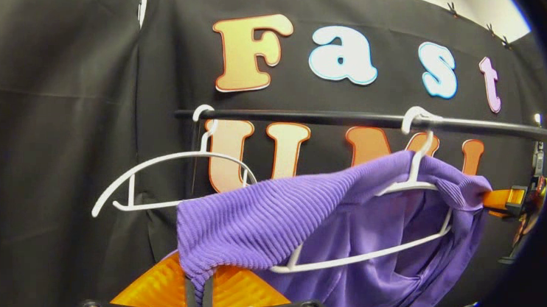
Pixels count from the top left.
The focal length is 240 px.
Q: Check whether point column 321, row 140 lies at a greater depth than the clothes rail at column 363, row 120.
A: Yes.
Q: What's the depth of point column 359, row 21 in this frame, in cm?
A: 72.4 cm from the camera.
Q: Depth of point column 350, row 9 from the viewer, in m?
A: 0.729 m from the camera.
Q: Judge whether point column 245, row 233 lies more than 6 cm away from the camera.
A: Yes.
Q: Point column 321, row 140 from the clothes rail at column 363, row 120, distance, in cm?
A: approx 44.4 cm
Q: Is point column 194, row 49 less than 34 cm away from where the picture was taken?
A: No.
